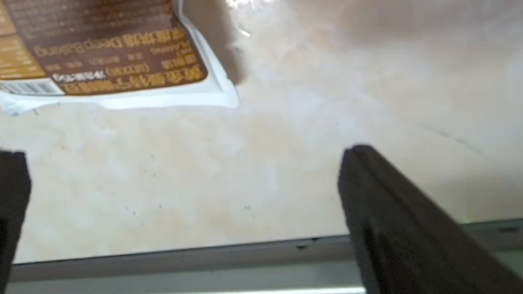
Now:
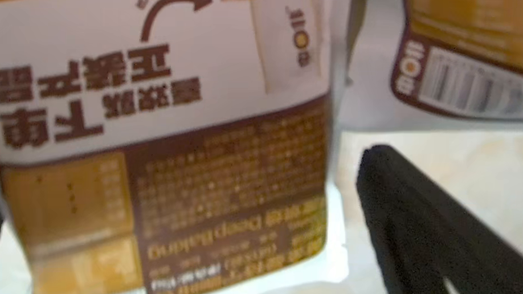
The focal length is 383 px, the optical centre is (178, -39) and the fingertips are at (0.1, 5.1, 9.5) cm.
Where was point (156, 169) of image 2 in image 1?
out of view
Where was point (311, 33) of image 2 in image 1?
out of view
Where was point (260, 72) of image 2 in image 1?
out of view
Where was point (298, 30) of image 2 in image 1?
out of view
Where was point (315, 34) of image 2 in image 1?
out of view
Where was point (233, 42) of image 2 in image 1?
out of view
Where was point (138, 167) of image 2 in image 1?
out of view
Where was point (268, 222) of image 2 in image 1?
[127, 43]
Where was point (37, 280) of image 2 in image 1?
out of view
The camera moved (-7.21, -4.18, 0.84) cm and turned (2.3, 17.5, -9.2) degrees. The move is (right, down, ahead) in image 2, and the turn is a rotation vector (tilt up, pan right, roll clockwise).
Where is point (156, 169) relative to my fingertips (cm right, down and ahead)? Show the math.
In image 1: out of view, so can't triangulate
Depth by eye ~ 7.9 cm
Right of the camera ~ -0.5 cm
Down from the camera ~ 4.0 cm
From the fingertips = (right, down, depth) - fingertips = (-0.5, 4.0, 7.9) - (0.1, 5.1, 9.5) = (-0.6, -1.1, -1.6) cm
If I closed now, would that point be between the fingertips? maybe
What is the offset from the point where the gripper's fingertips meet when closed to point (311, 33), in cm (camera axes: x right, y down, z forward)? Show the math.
In image 1: out of view, so can't triangulate
Depth by eye ~ 8.2 cm
Right of the camera = (x - centre x) * depth / focal length = (311 - 178) * 8.2 / 383 = 2.8 cm
Down from the camera = (y - centre y) * depth / focal length = (33 - (-39)) * 8.2 / 383 = 1.5 cm
From the fingertips = (right, down, depth) - fingertips = (2.8, 1.5, 8.2) - (0.1, 5.1, 9.5) = (2.7, -3.6, -1.3) cm
If I closed now, would that point be between the fingertips? no
